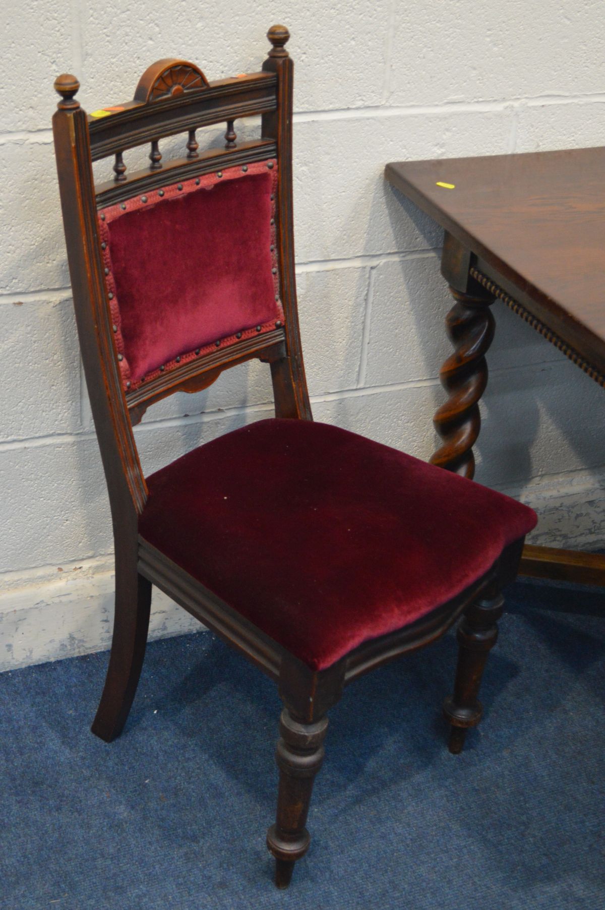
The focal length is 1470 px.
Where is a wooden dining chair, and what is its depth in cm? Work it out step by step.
Pixel: (269, 484)
Opposite edges: (142, 76), (307, 841)
Size in the image = sqrt((307 - 142)^2 + (841 - 76)^2) = 783 px
Actual size ≈ 107.2 cm
Depth = focal length * actual size / size in the image = 1470 * 107.2 / 783 = 201.3 cm
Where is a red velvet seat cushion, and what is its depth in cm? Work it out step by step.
Pixel: (325, 532)
Opposite edges: (143, 512), (530, 529)
Size in the image = sqrt((530 - 143)^2 + (529 - 512)^2) = 387 px
Actual size ≈ 52.9 cm
Depth = focal length * actual size / size in the image = 1470 * 52.9 / 387 = 200.9 cm
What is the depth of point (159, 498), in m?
2.058
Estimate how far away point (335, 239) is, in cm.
234.6
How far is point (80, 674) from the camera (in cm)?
249.7
